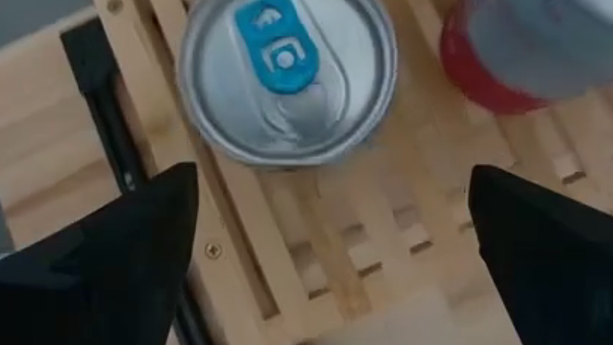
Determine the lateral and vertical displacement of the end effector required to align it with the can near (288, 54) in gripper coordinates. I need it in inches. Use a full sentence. To center the can near (288, 54) on the tool axis, the gripper moves 0.5 in to the left and 1.1 in up.
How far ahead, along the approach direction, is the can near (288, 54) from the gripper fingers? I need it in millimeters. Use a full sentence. The forward distance from the fingertips along the tool axis to the can near (288, 54) is 16 mm.
